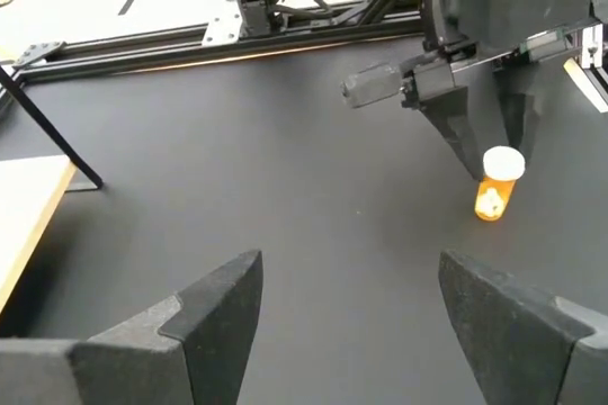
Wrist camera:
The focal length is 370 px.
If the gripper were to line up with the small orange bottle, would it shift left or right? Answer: Right
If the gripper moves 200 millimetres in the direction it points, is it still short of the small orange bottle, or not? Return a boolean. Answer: False
